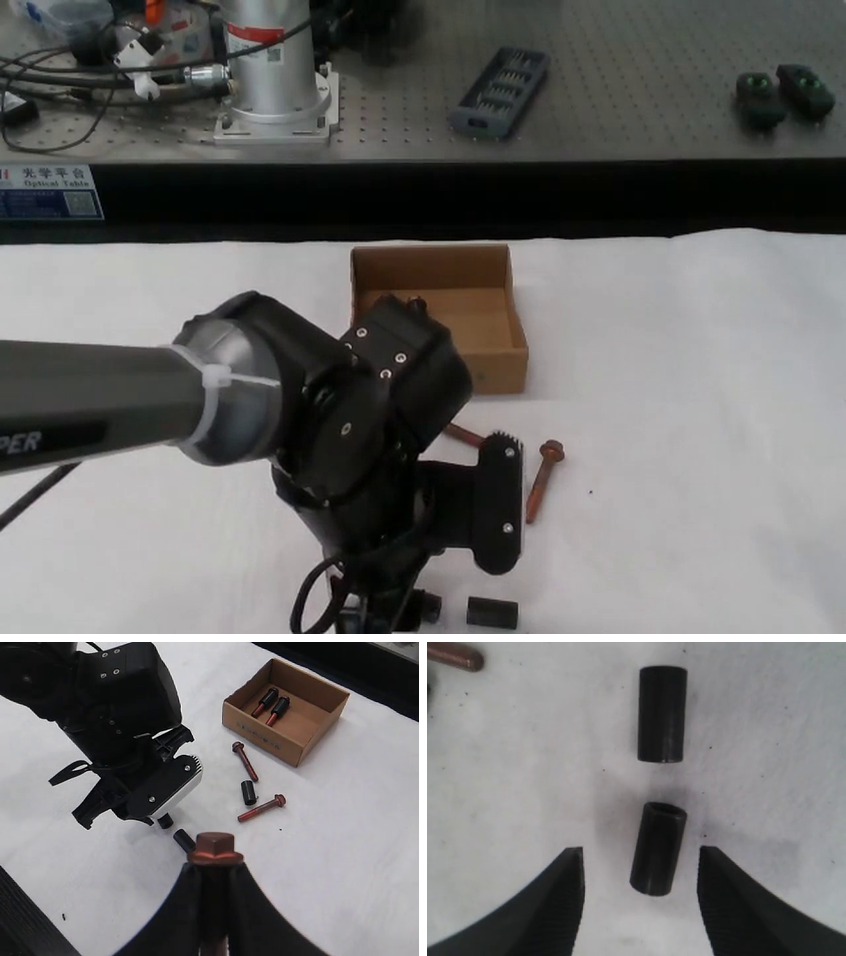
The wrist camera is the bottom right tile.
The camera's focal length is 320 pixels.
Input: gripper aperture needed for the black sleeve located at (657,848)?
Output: 1.7 centimeters.
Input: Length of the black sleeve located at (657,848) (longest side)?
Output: 3.7 centimeters.
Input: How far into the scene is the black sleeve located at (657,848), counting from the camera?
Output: 12.7 centimeters.
